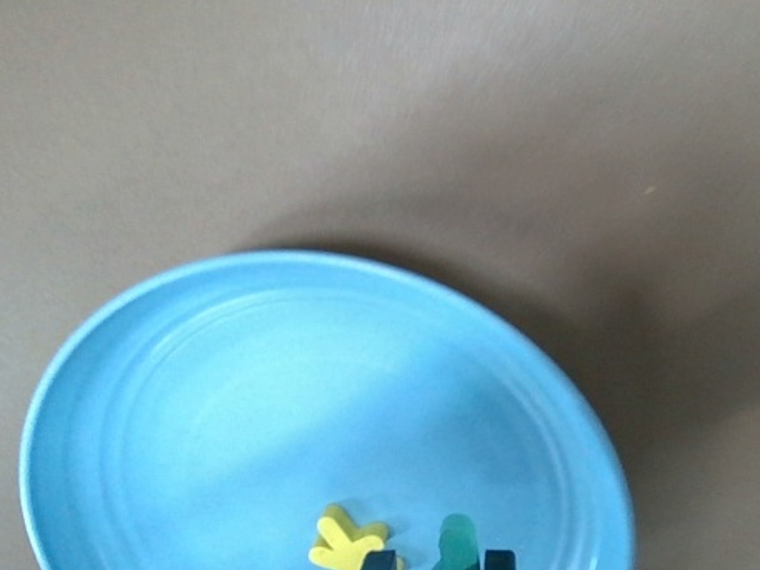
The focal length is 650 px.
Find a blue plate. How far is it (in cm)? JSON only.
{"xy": [249, 390], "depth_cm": 20.9}
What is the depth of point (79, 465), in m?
0.214
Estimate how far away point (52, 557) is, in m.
0.217
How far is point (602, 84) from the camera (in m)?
0.175
